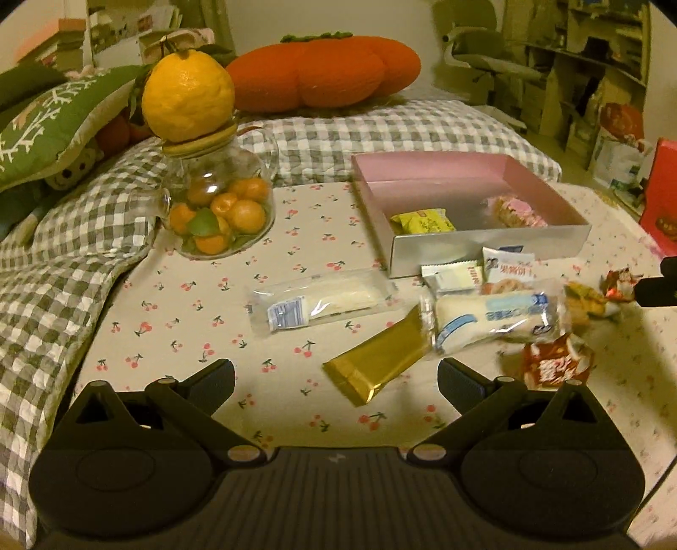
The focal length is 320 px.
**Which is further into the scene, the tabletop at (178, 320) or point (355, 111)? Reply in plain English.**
Comparing how far the tabletop at (178, 320) and point (355, 111) are from the camera, the farther is point (355, 111).

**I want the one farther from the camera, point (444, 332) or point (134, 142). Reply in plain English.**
Between point (444, 332) and point (134, 142), the more distant from the lens is point (134, 142).

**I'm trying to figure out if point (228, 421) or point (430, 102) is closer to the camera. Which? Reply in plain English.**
Looking at point (228, 421) and point (430, 102), what sits nearer the lens is point (228, 421).

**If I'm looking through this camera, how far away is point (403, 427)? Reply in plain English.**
Along the camera's viewing axis, point (403, 427) is 18.9 centimetres out.

